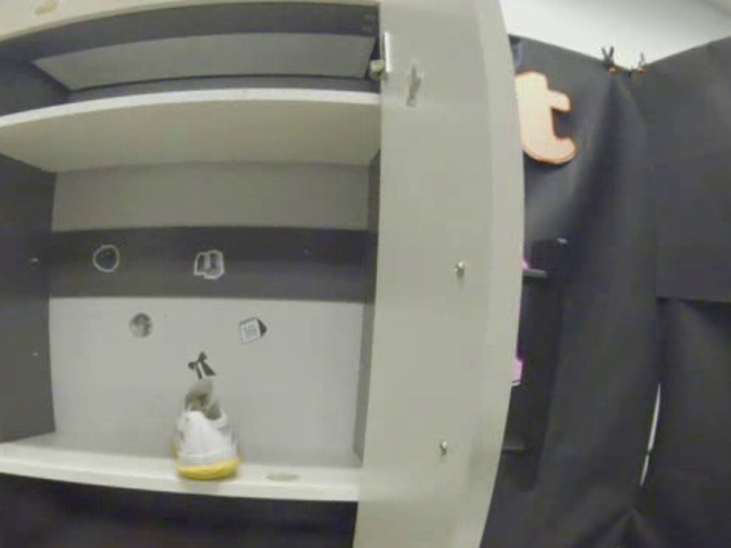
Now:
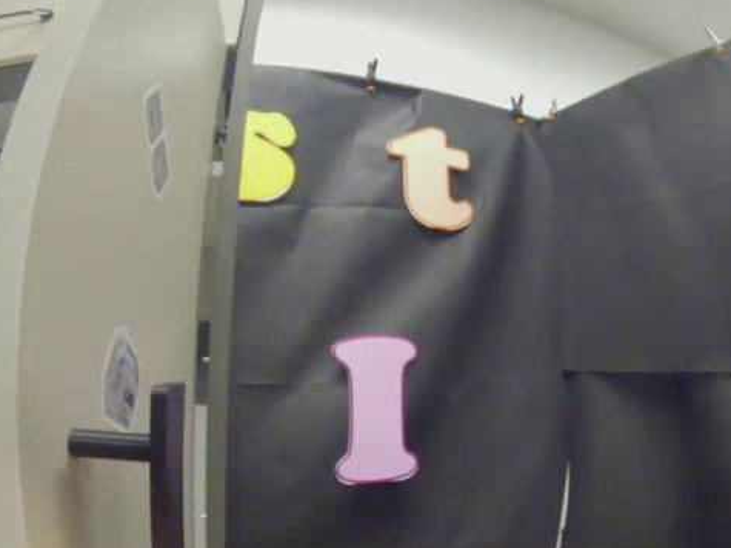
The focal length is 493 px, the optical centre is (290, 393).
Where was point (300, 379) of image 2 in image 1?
hidden
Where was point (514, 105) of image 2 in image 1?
[606, 56]
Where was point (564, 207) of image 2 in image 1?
[656, 150]
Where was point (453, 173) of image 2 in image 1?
[555, 113]
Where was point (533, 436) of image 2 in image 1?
[628, 357]
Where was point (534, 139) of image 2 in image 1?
[626, 86]
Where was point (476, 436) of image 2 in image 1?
[579, 353]
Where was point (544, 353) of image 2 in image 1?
[639, 281]
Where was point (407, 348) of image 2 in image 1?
[521, 267]
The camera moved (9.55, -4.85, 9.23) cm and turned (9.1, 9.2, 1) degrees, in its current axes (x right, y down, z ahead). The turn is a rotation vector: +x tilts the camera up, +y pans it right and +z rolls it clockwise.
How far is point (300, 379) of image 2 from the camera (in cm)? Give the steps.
Match in image 1: hidden, so can't triangulate
Estimated depth ~ 90.3 cm
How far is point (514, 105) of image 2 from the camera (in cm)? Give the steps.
Match in image 1: (606, 56)
Lens distortion: too large to triangulate
Estimated depth ~ 91.2 cm
